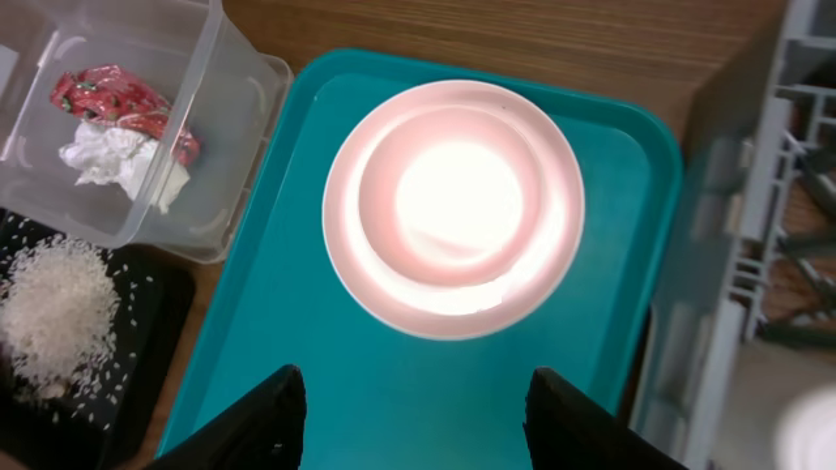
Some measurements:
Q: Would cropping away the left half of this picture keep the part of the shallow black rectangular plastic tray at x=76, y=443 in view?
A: No.
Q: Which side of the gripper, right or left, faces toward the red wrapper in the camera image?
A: Left.
